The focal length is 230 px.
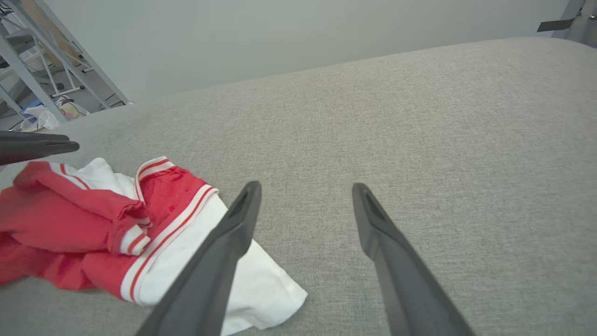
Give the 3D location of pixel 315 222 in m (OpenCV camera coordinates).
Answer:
(0.015, 0.046, 0.189)

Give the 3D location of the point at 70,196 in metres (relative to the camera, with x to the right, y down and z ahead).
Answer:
(-0.203, 0.026, 0.196)

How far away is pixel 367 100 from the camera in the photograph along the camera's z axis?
278mm

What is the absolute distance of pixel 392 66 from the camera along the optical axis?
0.329 meters

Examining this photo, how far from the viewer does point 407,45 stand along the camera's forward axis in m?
0.532

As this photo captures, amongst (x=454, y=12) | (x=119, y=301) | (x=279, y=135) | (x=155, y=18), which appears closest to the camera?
(x=119, y=301)

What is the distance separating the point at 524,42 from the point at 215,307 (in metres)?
0.486

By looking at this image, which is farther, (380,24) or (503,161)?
(380,24)

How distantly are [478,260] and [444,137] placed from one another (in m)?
0.115

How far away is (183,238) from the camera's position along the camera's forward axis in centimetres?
18.6

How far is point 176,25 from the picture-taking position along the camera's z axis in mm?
557

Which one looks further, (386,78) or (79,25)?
(79,25)

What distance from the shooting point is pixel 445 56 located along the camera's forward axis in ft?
1.058

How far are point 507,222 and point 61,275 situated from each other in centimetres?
36.2

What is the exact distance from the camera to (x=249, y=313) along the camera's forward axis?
0.149 metres

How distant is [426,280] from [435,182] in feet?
0.494

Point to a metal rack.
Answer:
(24,74)

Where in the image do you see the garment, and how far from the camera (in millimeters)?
[70,219], 190 millimeters

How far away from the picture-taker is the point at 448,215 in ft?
0.561
